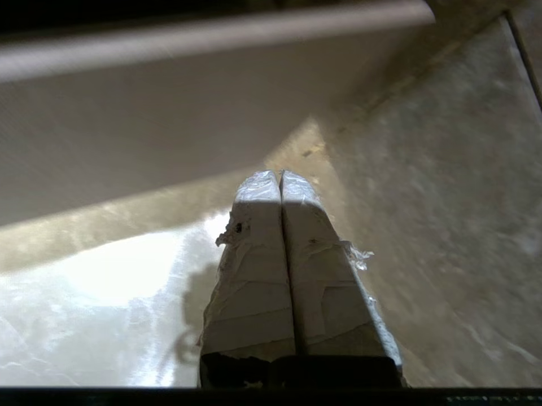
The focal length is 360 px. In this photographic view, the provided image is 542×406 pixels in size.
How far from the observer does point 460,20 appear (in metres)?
0.23

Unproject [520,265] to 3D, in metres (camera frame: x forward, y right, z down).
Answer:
(0.235, 0.156, 0.039)

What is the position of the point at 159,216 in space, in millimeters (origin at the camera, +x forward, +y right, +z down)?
(538, -168, 21)

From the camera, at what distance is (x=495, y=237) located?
9.68 inches

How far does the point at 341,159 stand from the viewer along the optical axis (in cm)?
39.4

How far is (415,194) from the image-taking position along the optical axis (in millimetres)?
305

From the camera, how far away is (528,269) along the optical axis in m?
0.23

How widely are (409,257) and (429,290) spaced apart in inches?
1.27

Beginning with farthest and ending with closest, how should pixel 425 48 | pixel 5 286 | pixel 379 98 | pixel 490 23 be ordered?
1. pixel 5 286
2. pixel 379 98
3. pixel 425 48
4. pixel 490 23

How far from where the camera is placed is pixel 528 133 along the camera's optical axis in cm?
21.0

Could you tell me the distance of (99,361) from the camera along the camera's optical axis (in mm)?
483

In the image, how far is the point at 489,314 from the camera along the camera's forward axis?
0.27 metres

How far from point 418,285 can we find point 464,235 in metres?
0.08

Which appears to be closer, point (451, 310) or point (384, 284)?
point (451, 310)

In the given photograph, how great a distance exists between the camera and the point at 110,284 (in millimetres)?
502

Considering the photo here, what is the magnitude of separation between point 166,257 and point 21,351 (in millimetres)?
223

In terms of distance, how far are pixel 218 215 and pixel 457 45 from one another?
0.41 m

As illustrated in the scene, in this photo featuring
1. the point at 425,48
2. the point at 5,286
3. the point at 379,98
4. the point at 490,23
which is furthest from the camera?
the point at 5,286

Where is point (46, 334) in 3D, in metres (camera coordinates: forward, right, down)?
(0.468, -0.304, 0.179)

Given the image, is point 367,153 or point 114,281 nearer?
point 367,153

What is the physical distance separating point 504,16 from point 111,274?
508mm

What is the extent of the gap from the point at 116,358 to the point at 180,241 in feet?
0.61
